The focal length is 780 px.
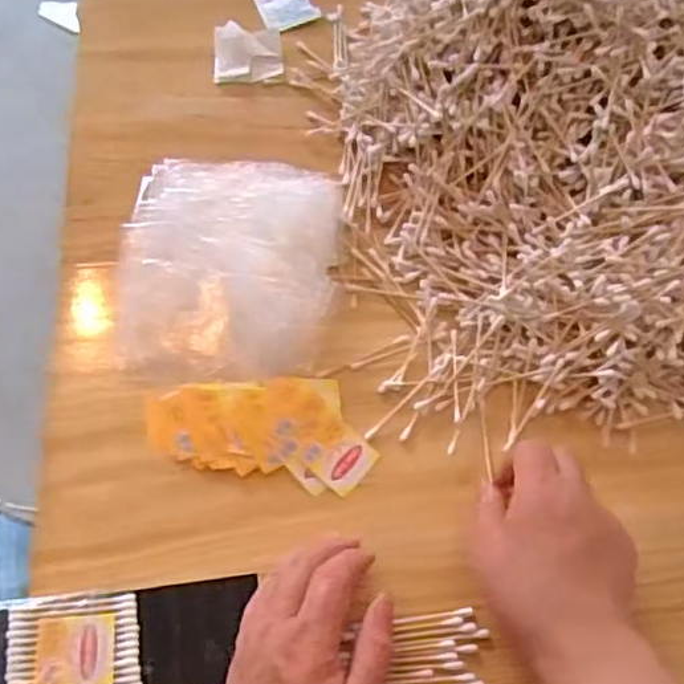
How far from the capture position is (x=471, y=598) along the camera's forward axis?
471mm

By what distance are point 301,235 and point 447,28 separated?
196 millimetres

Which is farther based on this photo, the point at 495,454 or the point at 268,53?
the point at 268,53

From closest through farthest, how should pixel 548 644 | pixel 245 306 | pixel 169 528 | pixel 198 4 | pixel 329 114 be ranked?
1. pixel 548 644
2. pixel 169 528
3. pixel 245 306
4. pixel 329 114
5. pixel 198 4

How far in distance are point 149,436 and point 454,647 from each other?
227 millimetres

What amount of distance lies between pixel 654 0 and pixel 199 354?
0.44 metres

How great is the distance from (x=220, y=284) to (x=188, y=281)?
22 millimetres

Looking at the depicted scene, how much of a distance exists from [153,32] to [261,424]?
382 millimetres

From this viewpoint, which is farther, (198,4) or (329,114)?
(198,4)

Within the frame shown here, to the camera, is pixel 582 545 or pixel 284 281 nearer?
pixel 582 545

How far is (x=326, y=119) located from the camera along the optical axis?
632mm

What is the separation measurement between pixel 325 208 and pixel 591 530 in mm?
285

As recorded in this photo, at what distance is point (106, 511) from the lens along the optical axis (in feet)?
1.57

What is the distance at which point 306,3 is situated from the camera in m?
0.70

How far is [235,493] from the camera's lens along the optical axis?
0.50 meters

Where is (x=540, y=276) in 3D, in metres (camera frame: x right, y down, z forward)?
(0.135, -0.045, 0.538)

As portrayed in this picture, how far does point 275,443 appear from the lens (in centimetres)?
50.5

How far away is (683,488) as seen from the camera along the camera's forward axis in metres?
0.52

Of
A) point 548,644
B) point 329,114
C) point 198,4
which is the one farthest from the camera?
point 198,4

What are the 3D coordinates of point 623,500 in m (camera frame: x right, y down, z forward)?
(0.183, 0.103, 0.514)

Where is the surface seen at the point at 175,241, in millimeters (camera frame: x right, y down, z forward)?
(-119, -71, 553)

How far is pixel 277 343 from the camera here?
0.53 m

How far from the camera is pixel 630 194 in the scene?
0.56 metres
